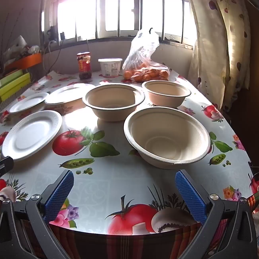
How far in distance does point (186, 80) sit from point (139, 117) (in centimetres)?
39.4

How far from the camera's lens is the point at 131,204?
128 mm

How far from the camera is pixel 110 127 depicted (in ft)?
0.806

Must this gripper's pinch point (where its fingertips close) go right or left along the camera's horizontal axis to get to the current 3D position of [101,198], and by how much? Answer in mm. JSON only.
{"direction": "left", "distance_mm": 29}

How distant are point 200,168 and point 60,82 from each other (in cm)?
69.7

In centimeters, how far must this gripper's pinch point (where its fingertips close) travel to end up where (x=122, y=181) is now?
3.9

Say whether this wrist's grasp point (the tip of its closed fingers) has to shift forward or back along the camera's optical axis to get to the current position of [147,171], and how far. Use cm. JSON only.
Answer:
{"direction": "forward", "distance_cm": 4.0}

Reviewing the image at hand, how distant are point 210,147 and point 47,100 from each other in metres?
0.464

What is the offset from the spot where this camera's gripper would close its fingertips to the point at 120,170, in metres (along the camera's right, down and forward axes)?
(-0.008, 0.015, 0.042)

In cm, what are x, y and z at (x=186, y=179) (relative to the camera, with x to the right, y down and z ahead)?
(4.7, 4.0, 8.7)

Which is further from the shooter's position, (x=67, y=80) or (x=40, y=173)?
(x=67, y=80)

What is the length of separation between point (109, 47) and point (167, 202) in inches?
32.44

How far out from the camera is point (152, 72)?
458mm

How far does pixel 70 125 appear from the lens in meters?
0.248

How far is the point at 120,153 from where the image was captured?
7.63 inches

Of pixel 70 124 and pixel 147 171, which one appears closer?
pixel 147 171

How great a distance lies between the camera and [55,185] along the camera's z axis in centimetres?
7.4

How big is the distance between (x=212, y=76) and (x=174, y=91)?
0.335 m

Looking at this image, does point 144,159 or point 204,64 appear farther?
point 204,64

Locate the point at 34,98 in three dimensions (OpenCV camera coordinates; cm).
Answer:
(-39.5, -13.9, 39.2)

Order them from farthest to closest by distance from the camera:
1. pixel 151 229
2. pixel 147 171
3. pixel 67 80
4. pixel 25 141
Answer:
pixel 67 80 > pixel 25 141 > pixel 147 171 > pixel 151 229

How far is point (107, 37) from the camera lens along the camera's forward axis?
614mm

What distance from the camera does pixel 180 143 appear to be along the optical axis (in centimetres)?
20.7

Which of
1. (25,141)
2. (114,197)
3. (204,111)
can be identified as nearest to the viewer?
(114,197)

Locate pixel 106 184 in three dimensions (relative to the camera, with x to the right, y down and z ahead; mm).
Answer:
(-30, 73, 149)

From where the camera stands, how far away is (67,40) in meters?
0.593

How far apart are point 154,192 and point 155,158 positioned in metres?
0.053
